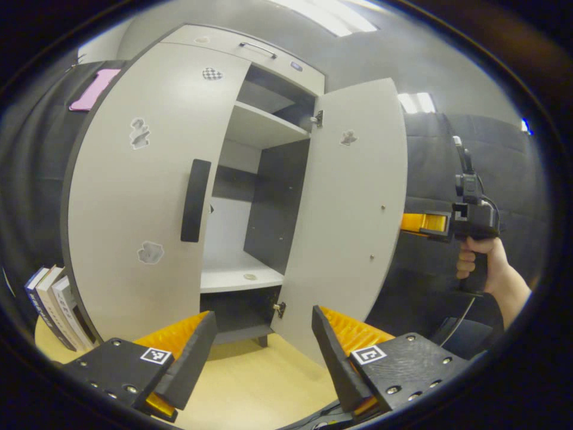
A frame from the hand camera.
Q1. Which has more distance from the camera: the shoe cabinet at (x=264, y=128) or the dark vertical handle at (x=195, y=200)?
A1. shoe cabinet

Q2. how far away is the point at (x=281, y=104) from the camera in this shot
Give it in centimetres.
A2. 52.8

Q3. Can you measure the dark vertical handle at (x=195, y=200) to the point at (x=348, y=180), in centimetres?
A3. 32.7

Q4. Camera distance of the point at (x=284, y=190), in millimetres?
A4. 565

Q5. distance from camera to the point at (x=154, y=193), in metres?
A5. 0.279

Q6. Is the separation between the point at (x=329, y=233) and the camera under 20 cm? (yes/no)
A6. No

